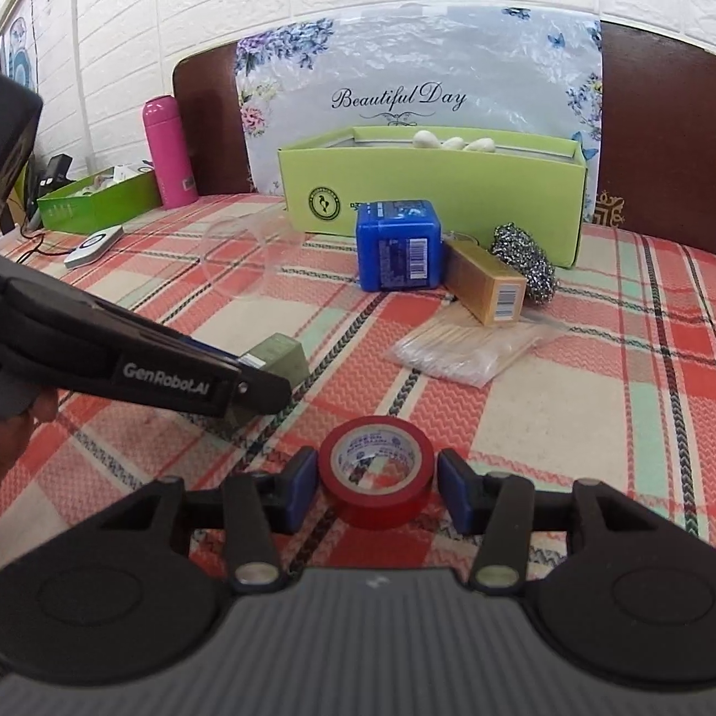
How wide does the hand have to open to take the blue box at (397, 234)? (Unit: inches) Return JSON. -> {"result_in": 2.3}
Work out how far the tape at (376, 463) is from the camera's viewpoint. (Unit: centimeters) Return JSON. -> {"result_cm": 15.7}
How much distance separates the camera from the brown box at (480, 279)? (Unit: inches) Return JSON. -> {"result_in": 9.6}
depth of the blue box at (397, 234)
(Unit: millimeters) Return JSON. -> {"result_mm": 271}
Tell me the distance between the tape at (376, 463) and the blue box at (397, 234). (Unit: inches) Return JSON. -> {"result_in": 6.7}
